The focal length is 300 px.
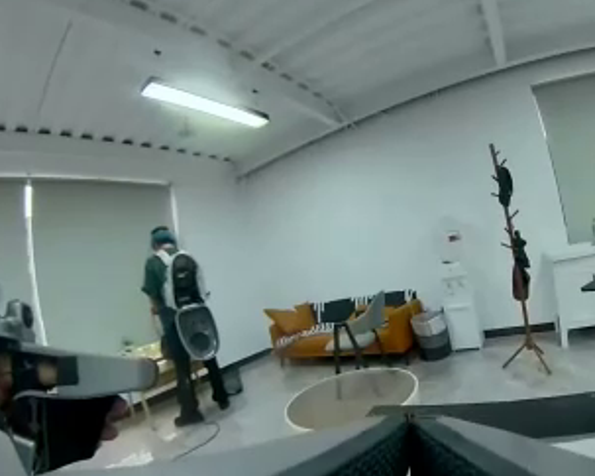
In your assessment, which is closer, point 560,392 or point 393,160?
point 560,392

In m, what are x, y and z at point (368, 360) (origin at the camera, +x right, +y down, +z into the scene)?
(0.634, 1.205, 2.704)

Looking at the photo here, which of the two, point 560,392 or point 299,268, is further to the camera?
point 299,268

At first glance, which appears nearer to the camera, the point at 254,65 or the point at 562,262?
the point at 562,262

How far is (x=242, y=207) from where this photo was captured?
4.61m

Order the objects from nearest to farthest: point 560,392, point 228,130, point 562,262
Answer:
point 560,392 → point 562,262 → point 228,130

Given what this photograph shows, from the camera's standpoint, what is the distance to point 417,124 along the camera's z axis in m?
2.98

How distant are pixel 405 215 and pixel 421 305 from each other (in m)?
1.01

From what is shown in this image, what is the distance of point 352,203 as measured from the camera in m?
3.48

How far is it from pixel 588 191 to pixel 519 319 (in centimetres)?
146.0

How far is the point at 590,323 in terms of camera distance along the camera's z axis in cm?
146.2

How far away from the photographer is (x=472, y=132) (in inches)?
101.76

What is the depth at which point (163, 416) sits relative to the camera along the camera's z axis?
2.69m

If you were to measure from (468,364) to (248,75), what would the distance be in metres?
3.01

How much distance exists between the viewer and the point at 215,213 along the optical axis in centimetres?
429.7

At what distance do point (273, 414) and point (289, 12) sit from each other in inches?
119.52

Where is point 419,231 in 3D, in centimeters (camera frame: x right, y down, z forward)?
(126.9, -8.6, 295.6)

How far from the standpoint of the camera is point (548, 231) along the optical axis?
2.06m

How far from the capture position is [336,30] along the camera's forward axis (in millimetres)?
2163

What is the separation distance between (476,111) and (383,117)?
1063 millimetres

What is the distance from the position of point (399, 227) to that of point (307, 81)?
1.78m

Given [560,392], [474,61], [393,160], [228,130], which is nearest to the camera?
[560,392]

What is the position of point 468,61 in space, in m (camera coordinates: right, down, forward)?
(1.552, -1.837, 2.399)
